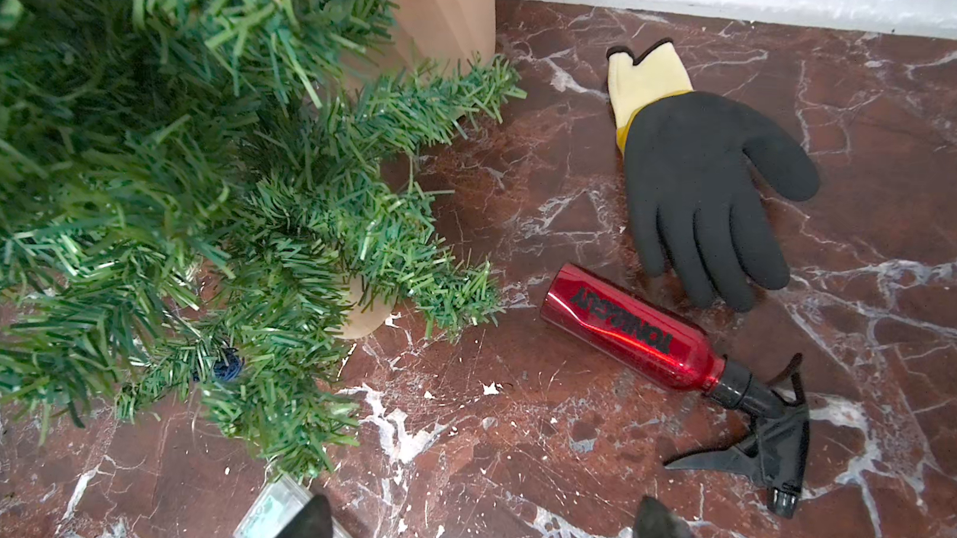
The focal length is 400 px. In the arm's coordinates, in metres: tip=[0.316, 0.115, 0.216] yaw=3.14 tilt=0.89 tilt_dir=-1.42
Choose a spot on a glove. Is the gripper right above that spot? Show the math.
Glove: pixel (684, 132)
Going straight down, the gripper lands at: (534, 485)
Error right in the picture ≈ 0.137 m
Error up in the picture ≈ 0.247 m
Picture right, in the arm's axes = (cos(yaw), sin(yaw)) = (cos(3.14), sin(3.14)) = (-1.000, 0.002)
Picture up, in the arm's axes = (-sin(yaw), cos(yaw)) = (-0.002, -1.000)
Move = error right × picture right + error up × picture up = 0.137 × (-1.000, 0.002) + 0.247 × (-0.002, -1.000) = (-0.137, -0.247) m
New position = tip + move = (0.316, 0.115) + (-0.137, -0.247) = (0.179, -0.132) m
Length of the move = √((-0.137)² + (-0.247)²) = 0.282 m
Lined up (within 0.02 m)? 0.282 ≥ 0.02, so no
